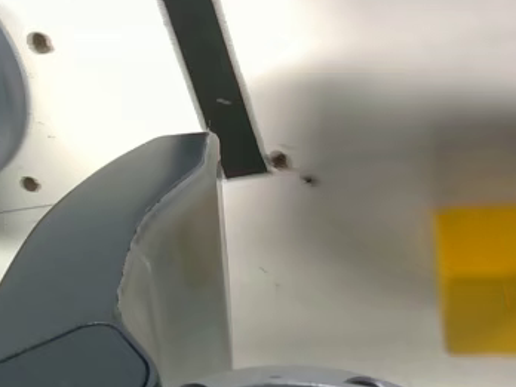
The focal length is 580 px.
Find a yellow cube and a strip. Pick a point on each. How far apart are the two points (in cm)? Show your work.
Yellow cube: at (501, 275), depth: about 19.2 cm
Strip: at (183, 0), depth: about 20.3 cm
Offset across the image: about 14.3 cm
Depth offset = 20.3 - 19.2 = 1.1 cm
Total distance = sqrt(offset across the image^2 + depth offset^2) = sqrt(14.3^2 + 1.1^2) = 14.3 cm
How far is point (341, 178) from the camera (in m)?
0.230
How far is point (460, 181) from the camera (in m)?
0.220
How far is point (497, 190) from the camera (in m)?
0.219
